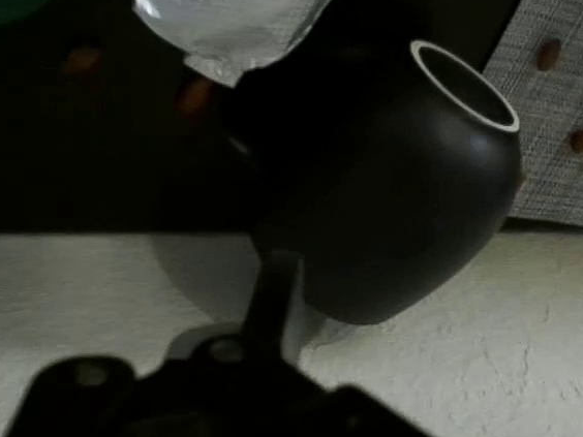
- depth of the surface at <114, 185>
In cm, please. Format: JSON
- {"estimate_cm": 36.6}
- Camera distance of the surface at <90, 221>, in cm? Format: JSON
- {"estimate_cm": 37.7}
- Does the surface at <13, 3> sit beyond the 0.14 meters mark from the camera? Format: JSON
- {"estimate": true}
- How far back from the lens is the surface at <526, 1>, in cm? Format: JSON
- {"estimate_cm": 34.8}
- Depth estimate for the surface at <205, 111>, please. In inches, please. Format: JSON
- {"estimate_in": 13.7}
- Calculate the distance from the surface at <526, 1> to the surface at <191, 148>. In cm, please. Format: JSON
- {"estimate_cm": 17.3}
